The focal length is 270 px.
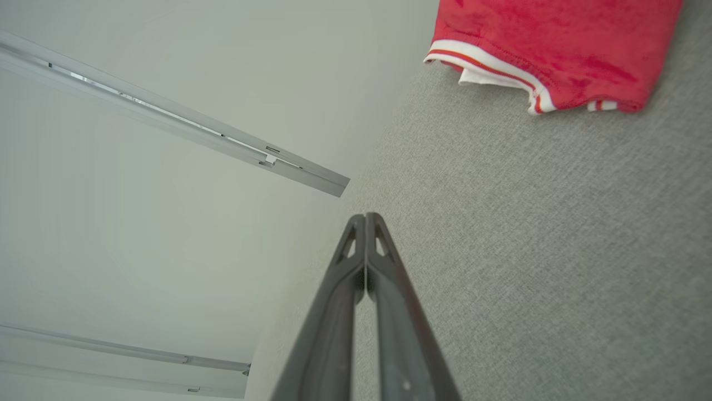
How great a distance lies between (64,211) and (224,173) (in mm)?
481

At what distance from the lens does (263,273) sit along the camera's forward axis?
38.03 inches

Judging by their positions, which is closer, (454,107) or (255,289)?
(454,107)

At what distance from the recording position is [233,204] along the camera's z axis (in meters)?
0.80

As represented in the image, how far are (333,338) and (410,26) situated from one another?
0.70 meters

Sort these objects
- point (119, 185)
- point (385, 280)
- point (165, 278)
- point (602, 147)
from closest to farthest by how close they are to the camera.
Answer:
1. point (385, 280)
2. point (602, 147)
3. point (119, 185)
4. point (165, 278)

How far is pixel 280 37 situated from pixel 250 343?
1169mm

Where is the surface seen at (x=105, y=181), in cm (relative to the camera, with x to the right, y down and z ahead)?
(-66.6, -5.1, 71.2)

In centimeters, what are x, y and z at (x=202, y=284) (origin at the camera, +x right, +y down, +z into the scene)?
(-53.3, 29.4, 95.4)

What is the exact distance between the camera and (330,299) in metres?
0.07

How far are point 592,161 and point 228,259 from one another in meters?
0.97

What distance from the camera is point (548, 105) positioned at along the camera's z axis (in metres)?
0.16

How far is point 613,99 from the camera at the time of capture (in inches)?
5.00

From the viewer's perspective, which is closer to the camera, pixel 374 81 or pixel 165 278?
pixel 374 81

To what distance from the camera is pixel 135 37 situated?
21.74 inches

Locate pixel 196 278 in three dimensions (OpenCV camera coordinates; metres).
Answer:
(-0.544, 0.269, 0.936)

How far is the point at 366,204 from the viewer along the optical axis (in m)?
0.35

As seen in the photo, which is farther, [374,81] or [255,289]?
[255,289]

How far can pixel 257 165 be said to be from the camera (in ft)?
2.44

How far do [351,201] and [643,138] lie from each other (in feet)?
1.04

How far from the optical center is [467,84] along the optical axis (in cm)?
25.1

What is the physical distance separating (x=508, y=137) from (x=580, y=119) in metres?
0.04

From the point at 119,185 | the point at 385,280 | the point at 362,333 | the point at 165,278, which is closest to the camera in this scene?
the point at 385,280
